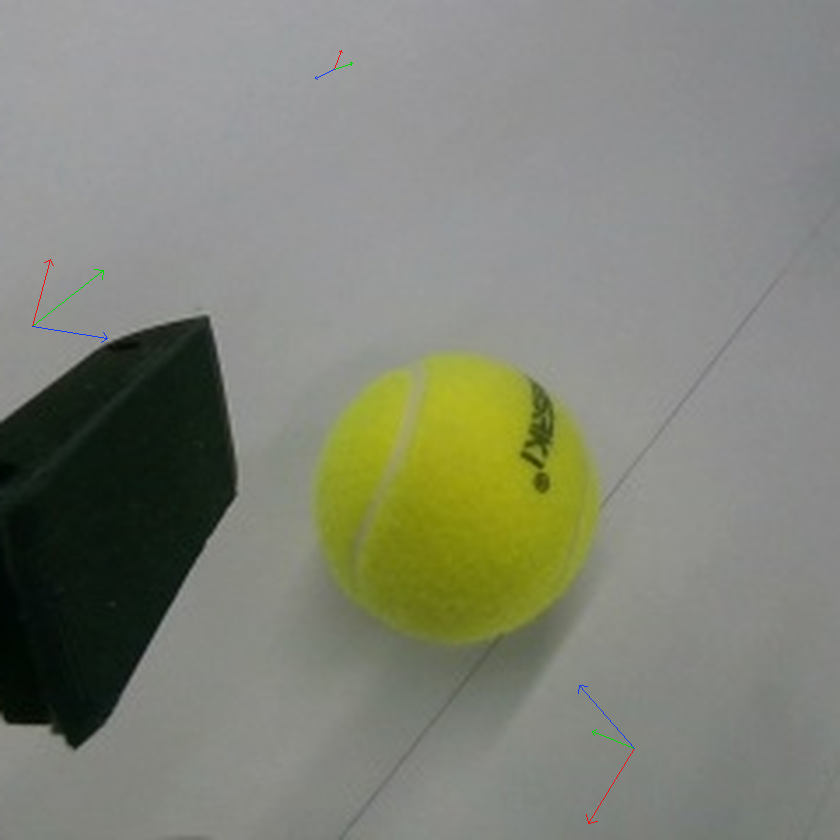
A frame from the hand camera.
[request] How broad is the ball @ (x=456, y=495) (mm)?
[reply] Around 62 mm, I'd say.
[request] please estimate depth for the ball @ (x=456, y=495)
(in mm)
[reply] Roughly 151 mm.
